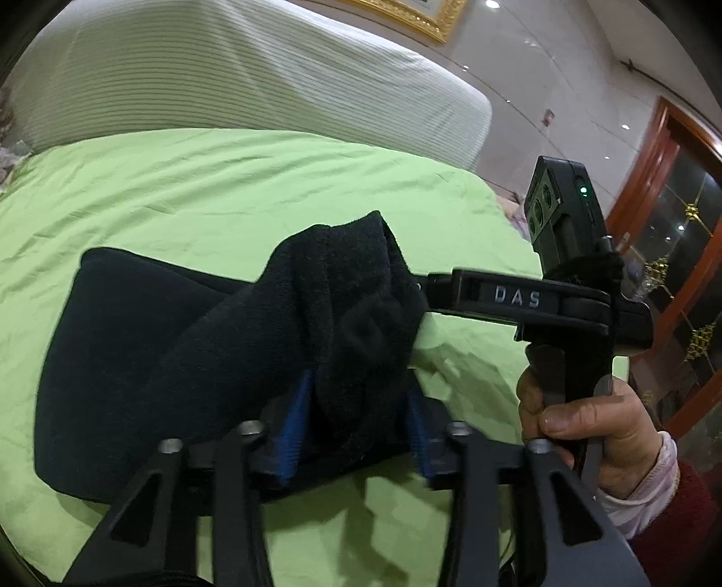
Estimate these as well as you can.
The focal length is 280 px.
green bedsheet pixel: column 226, row 190
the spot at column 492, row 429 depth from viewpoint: 20.6 centimeters
